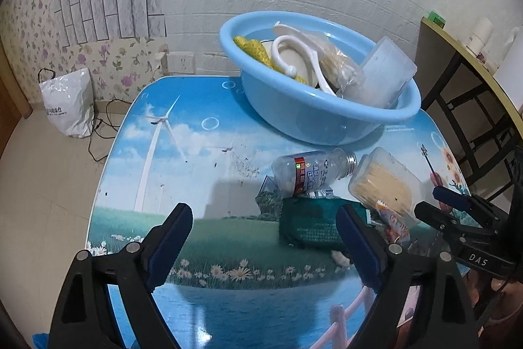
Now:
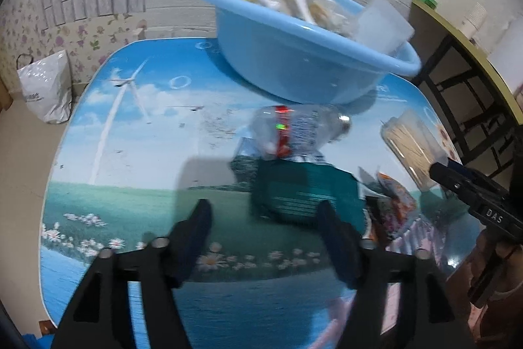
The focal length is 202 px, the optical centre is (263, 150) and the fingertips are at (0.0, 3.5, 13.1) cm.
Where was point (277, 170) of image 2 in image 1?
[298, 207]
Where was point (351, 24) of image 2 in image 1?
[358, 75]
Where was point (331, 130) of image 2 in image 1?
[339, 171]
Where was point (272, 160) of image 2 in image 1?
[292, 198]
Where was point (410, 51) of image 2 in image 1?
[413, 89]
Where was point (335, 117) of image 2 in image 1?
[342, 160]
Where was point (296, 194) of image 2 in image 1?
[314, 225]
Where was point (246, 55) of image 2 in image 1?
[267, 106]
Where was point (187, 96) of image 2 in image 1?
[218, 138]
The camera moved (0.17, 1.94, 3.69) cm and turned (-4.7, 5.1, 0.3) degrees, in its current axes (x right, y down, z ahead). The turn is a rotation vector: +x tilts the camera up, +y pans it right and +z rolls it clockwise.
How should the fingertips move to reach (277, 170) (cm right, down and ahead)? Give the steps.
In image 1: (298, 207)
Lens distortion: too large to triangulate
Estimated depth ≈ 14.4 cm
Right of the camera = (x - centre x) · depth / focal length = (277 - 263) · 14.4 / 202 = 1.0 cm
Down from the camera = (y - centre y) · depth / focal length = (170 - 150) · 14.4 / 202 = 1.4 cm
From the fingertips = (right, down, depth) - fingertips = (1.0, 1.4, 14.4) - (0.0, 3.5, 13.1) = (1.0, -2.1, 1.3) cm
Is that point where the fingertips would close? no
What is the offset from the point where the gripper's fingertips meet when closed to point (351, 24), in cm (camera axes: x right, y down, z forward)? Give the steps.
In image 1: (358, 75)
Lens distortion: too large to triangulate
Estimated depth ≈ 13.6 cm
Right of the camera ≈ 7.5 cm
Down from the camera ≈ -10.8 cm
From the fingertips = (right, down, depth) - fingertips = (7.5, -10.8, 13.6) - (0.0, 3.5, 13.1) = (7.5, -14.3, 0.5) cm
Is that point where the fingertips would close? no
